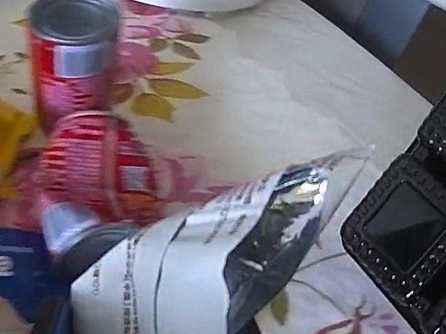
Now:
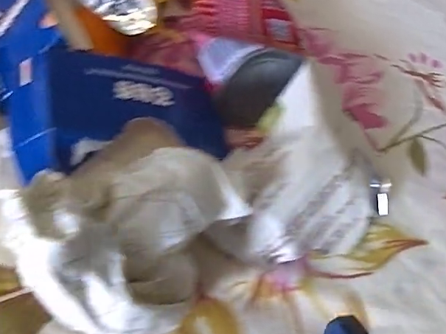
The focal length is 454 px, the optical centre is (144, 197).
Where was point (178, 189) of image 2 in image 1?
out of view
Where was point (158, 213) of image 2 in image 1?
out of view
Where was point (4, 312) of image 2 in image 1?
out of view
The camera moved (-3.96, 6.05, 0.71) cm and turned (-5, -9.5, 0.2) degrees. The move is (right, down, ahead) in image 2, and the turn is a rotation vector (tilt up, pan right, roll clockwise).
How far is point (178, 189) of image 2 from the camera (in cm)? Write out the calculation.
In image 1: out of view, so can't triangulate
Estimated depth ~ 16.0 cm
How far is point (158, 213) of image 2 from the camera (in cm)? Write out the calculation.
In image 1: out of view, so can't triangulate
Estimated depth ~ 15.7 cm
